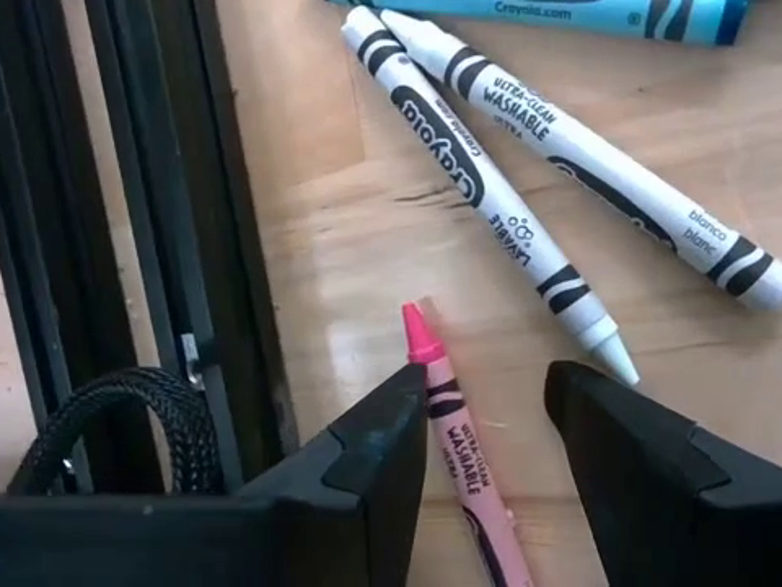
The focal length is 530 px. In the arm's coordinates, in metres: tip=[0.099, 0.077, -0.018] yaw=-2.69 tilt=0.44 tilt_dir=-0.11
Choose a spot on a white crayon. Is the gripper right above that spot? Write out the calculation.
White crayon: pixel (523, 238)
Where the gripper would land: (505, 386)
Offset right in the picture ≈ 0.005 m
Offset up in the picture ≈ 0.031 m
Picture right, in the arm's axes = (cos(yaw), sin(yaw)) = (cos(-2.69), sin(-2.69)) = (-0.900, -0.436)
Picture up, in the arm's axes = (-sin(yaw), cos(yaw)) = (0.436, -0.900)
Move = offset right × picture right + offset up × picture up = 0.005 × (-0.900, -0.436) + 0.031 × (0.436, -0.900) = (0.009, -0.030) m
Goal = tip + move = (0.099, 0.077) + (0.009, -0.030) = (0.108, 0.047) m
Length of the move = √(0.009² + (-0.030)²) = 0.031 m
Lined up (within 0.02 m)? 0.031 ≥ 0.02, so no
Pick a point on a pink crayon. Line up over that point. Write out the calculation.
Pink crayon: pixel (484, 507)
Where the gripper would land: (505, 386)
Offset right in the picture ≈ -0.005 m
Offset up in the picture ≈ -0.028 m
Picture right, in the arm's axes = (cos(yaw), sin(yaw)) = (cos(-2.69), sin(-2.69)) = (-0.900, -0.436)
Picture up, in the arm's axes = (-sin(yaw), cos(yaw)) = (0.436, -0.900)
Move = offset right × picture right + offset up × picture up = -0.005 × (-0.900, -0.436) + (-0.028) × (0.436, -0.900) = (-0.008, 0.027) m
Goal = tip + move = (0.099, 0.077) + (-0.008, 0.027) = (0.091, 0.104) m
Length of the move = √((-0.008)² + 0.027²) = 0.028 m
Lined up to begin with (within 0.02 m)? 0.028 ≥ 0.02, so no
